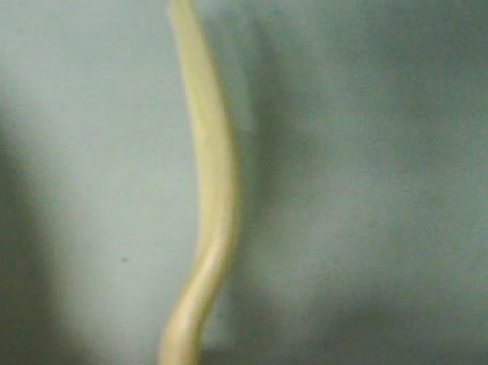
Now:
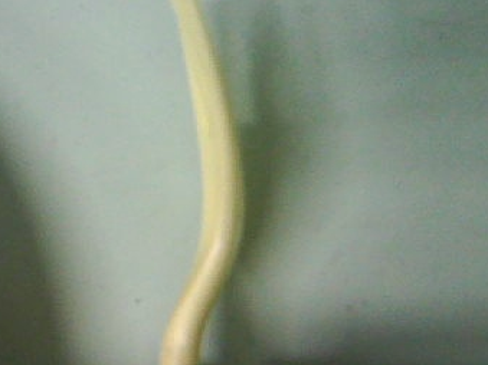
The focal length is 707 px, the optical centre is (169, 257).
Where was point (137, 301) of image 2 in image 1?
[126, 261]
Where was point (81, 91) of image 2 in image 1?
[69, 56]
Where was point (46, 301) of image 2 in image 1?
[34, 260]
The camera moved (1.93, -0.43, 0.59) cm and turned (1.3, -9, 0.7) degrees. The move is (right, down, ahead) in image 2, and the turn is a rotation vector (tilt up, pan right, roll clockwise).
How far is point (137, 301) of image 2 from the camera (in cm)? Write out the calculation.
Match in image 1: (126, 261)
Lens distortion: small
Corrected for the turn = (126, 261) rotated by (-1.3, 9, -0.7) degrees = (237, 277)
Disparity in x = 237 - 137 = 100 px
Pixels from centre = 237 - 169 = 68 px
Depth = (focal length * move right - pixels from centre * move ahead) / disparity = (707 * 1.93 - 68 * 0.59) / 100 = (1364.51 - 40.12) / 100 = 1324.39 / 100 = 13.2 cm
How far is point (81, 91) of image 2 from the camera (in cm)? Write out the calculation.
Match in image 1: (69, 56)
Lens distortion: small
Corrected for the turn = (69, 56) rotated by (-1.3, 9, -0.7) degrees = (179, 76)
Disparity in x = 179 - 81 = 98 px
Pixels from centre = 179 - 169 = 10 px
Depth = (focal length * move right - pixels from centre * move ahead) / disparity = (707 * 1.93 - 10 * 0.59) / 98 = (1364.51 - 5.9) / 98 = 1358.61 / 98 = 13.9 cm
